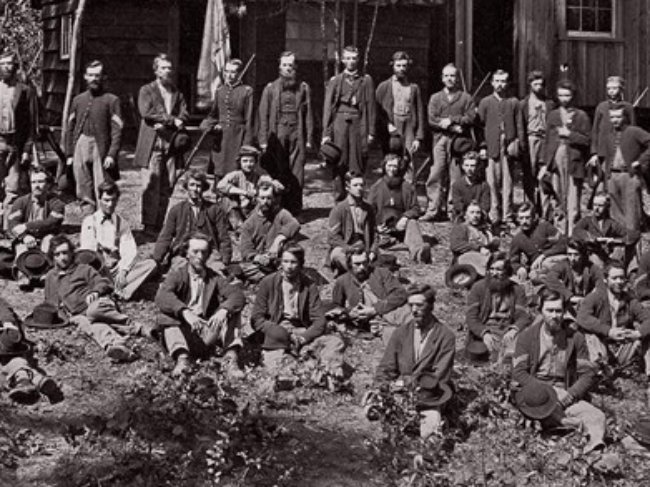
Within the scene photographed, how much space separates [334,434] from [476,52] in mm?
13885

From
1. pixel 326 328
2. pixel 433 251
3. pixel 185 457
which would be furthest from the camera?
pixel 433 251

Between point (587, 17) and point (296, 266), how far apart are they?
437 inches

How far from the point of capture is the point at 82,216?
17093mm

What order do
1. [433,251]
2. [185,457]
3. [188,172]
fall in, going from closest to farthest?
[185,457] → [433,251] → [188,172]

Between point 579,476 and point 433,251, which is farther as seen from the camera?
point 433,251

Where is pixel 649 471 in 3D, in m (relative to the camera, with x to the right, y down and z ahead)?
(2.63, 1.85, 12.31)

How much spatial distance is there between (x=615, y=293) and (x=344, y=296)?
2539 millimetres

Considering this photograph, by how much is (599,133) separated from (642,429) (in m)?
5.72

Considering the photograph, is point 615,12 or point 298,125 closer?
point 298,125

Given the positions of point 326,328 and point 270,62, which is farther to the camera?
point 270,62

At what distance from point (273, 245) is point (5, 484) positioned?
4875 mm

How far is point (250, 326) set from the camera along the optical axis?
1344cm

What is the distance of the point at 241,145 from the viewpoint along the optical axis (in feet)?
56.0

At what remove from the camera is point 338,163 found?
17268 millimetres

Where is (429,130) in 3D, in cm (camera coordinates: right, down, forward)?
(124, -134, 1783)

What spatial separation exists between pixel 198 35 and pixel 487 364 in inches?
423

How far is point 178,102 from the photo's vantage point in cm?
1655

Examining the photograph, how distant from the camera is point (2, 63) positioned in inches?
634

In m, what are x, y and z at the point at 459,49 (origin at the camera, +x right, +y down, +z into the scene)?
(2.03, -2.94, 22.71)

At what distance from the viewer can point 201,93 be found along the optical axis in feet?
69.8

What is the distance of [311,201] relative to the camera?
18.6 m

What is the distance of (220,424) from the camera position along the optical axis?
38.6 ft
